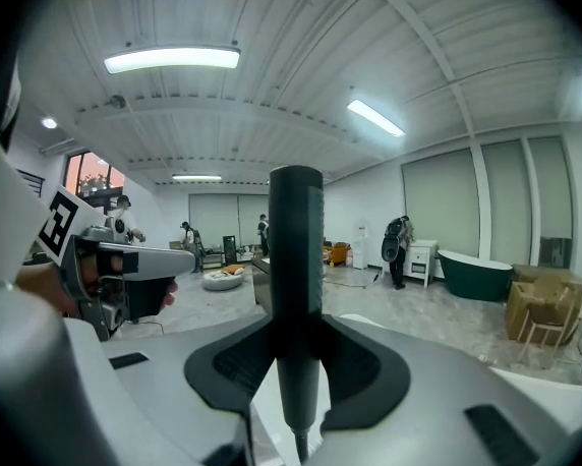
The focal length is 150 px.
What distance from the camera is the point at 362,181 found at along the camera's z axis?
3.849 meters

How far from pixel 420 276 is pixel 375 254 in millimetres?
1421

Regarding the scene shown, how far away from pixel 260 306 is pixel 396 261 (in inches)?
96.59

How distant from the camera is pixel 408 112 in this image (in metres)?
1.616

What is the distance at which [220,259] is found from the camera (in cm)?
502.0

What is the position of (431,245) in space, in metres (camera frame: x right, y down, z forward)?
(2.513, 0.208, 2.115)

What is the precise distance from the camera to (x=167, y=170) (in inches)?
120.37

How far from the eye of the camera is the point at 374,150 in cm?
280.8

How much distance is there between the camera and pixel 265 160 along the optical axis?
362.6 centimetres

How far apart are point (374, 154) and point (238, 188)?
14.493 feet

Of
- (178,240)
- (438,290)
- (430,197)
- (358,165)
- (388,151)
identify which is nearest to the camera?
(438,290)

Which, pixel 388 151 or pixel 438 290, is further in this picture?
pixel 388 151

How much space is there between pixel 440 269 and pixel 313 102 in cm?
363.5

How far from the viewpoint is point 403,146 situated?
251.0 centimetres

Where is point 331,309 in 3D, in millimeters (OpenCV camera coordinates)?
(559, 1089, 1976)

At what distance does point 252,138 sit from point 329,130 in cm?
140.2

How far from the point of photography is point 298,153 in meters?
3.347

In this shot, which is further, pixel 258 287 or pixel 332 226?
pixel 332 226

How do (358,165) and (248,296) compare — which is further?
(358,165)

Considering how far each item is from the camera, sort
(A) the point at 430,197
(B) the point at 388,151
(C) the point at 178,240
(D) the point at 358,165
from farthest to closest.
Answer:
(C) the point at 178,240, (D) the point at 358,165, (B) the point at 388,151, (A) the point at 430,197

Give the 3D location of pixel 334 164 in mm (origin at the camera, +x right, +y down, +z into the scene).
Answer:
(1171, -1910, 3951)

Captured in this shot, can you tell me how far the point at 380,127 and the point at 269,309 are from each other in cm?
340.2

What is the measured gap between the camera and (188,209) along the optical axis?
15.566 ft
